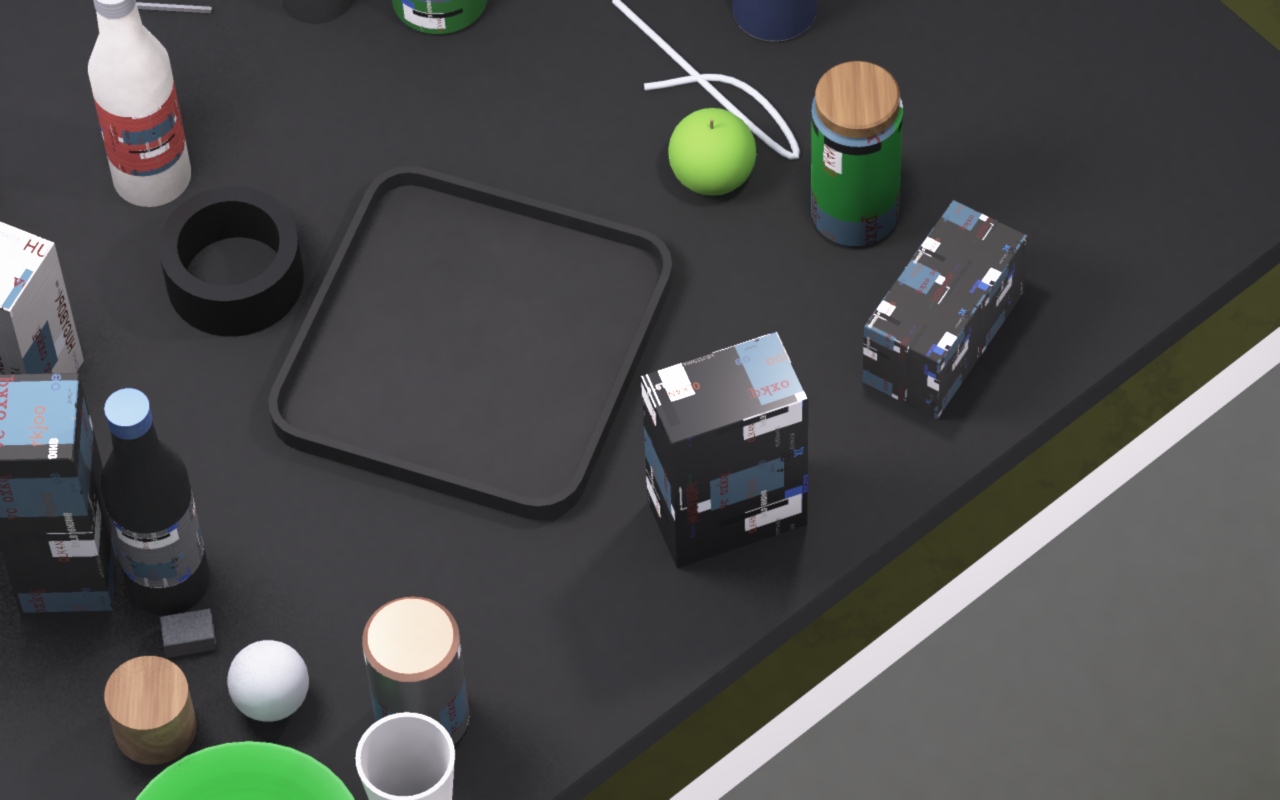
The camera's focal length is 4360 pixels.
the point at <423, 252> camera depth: 3.26 metres
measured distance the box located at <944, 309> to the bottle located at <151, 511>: 0.59 metres
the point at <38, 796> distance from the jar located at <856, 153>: 0.74 metres
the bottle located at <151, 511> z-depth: 2.99 metres
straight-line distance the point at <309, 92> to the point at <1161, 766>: 0.83 metres
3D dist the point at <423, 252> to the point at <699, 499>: 0.35 metres
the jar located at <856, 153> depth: 3.15 metres
